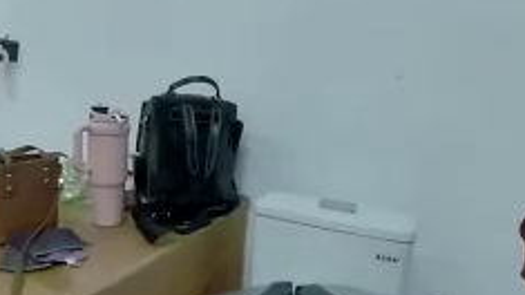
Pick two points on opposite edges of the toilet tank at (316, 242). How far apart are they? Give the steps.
Physical size ≈ 36.3 cm
Edge pixels: (248, 236), (410, 251)
Size in pixels = √((410 − 248)² + (251 − 236)²) = 163 px
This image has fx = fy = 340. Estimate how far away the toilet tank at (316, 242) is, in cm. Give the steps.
Depth = focal length × physical size ÷ size in pixels = 340 × 36.3 ÷ 163 = 75.7 cm
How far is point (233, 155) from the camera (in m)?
0.914
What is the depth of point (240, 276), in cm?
99.0
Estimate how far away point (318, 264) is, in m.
0.711
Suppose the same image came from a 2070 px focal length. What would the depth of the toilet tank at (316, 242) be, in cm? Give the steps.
Depth = focal length × physical size ÷ size in pixels = 2070 × 36.3 ÷ 163 = 461.0 cm
